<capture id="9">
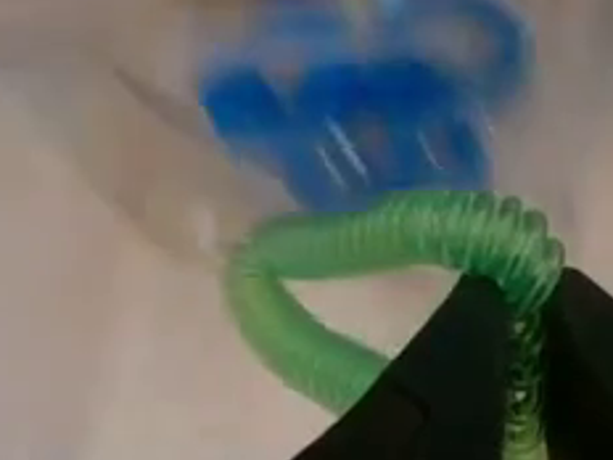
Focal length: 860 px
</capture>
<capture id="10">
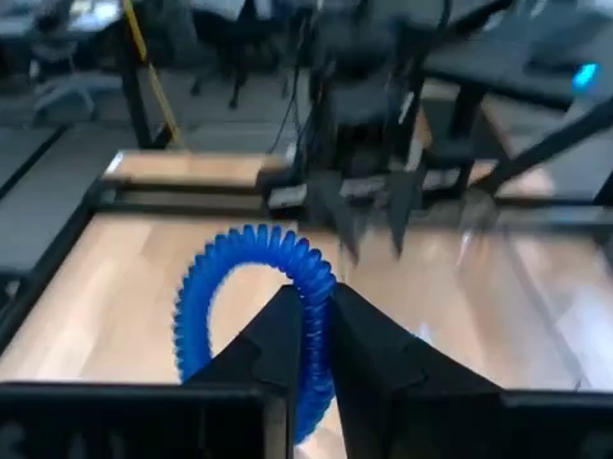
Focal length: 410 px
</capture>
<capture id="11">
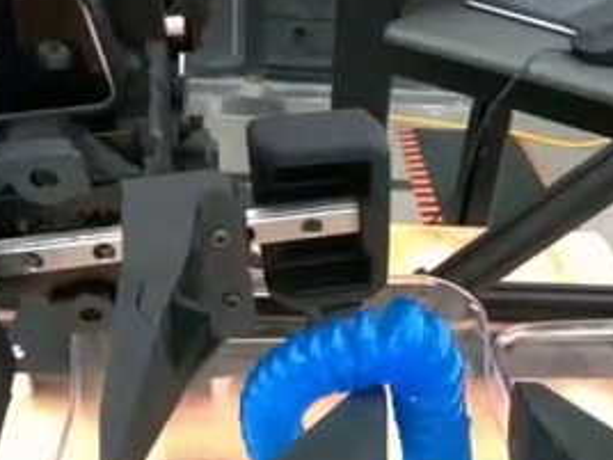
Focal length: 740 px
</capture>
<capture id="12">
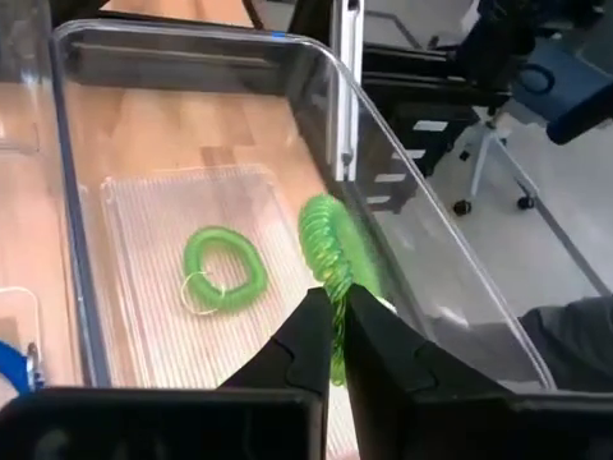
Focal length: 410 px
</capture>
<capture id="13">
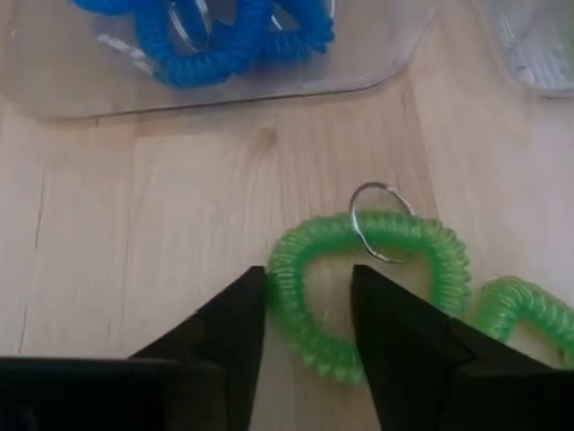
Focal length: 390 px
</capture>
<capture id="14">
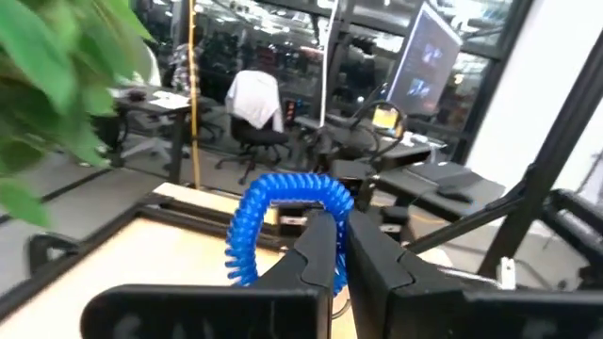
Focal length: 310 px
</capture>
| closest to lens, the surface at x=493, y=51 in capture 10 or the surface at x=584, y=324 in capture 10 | the surface at x=584, y=324 in capture 10 |
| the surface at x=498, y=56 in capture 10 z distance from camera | 900 millimetres |
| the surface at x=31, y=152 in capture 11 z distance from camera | 201 millimetres |
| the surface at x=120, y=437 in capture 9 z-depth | 245 millimetres |
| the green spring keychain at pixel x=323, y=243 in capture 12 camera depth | 107 millimetres |
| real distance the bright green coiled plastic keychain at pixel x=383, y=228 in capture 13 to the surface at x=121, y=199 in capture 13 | 71 millimetres |
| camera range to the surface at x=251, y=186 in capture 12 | 306 millimetres |
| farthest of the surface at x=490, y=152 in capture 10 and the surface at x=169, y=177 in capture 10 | the surface at x=490, y=152 in capture 10 |
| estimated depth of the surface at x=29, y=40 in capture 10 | 1488 millimetres |
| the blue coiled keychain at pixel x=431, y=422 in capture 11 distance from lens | 113 millimetres |
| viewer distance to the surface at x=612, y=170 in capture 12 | 2242 millimetres |
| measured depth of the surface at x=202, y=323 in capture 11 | 197 millimetres |
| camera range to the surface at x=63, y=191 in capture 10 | 2018 millimetres |
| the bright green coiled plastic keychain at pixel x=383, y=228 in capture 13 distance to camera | 98 millimetres |
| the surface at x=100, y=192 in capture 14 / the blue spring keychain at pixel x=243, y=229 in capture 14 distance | 2501 millimetres |
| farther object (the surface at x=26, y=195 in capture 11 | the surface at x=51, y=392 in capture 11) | the surface at x=51, y=392 in capture 11 |
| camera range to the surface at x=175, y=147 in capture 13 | 108 millimetres |
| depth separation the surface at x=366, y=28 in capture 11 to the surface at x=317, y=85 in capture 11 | 2288 millimetres |
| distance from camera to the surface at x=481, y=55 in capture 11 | 771 millimetres |
